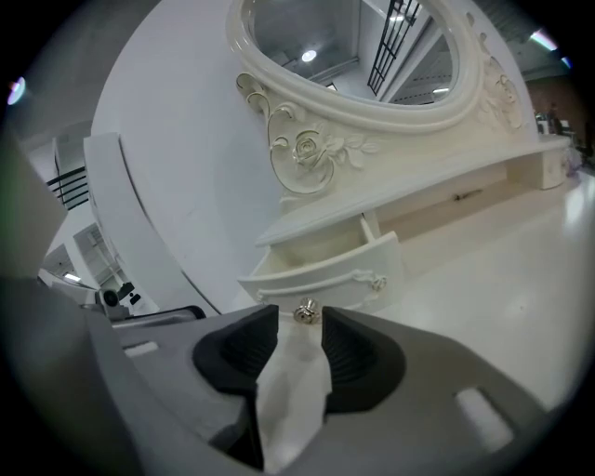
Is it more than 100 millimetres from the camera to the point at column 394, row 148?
yes
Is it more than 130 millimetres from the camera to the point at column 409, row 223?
yes
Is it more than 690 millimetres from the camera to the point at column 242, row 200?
no
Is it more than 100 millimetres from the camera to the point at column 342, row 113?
yes
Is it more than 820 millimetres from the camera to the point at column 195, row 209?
no
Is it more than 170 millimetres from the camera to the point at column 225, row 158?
yes
